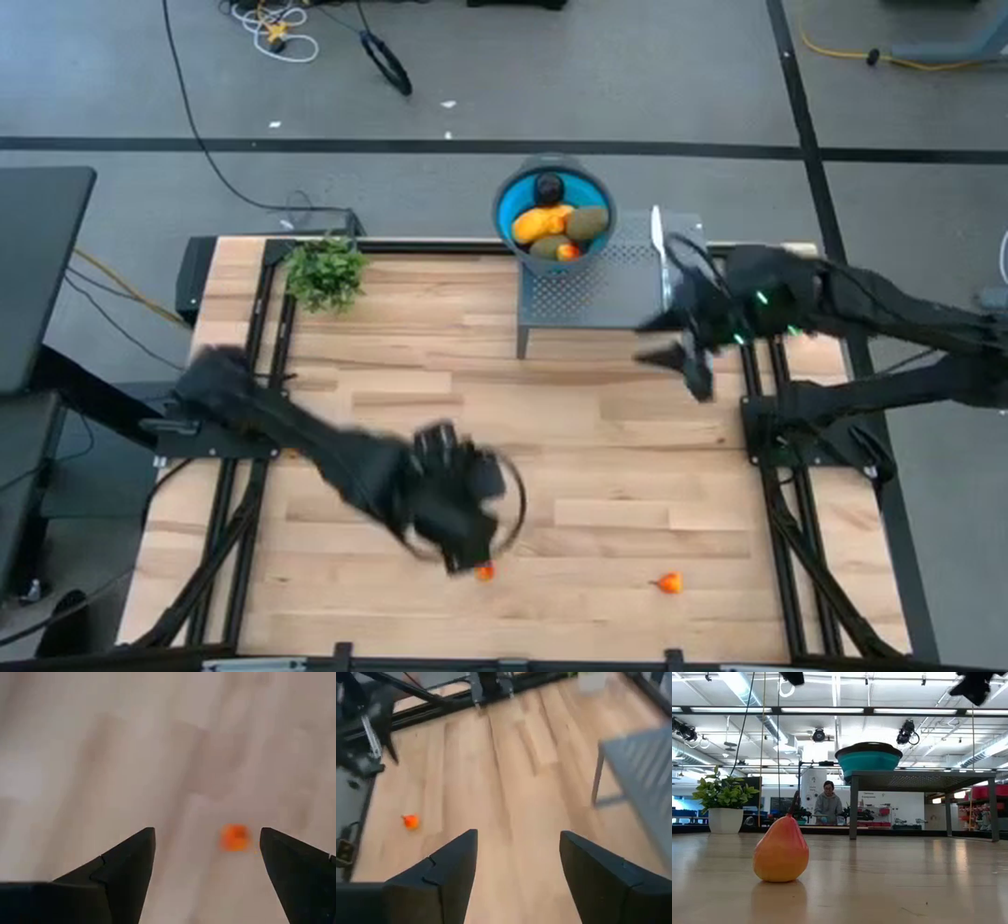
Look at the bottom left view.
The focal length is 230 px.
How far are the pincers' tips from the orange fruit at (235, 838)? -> 17.0 cm
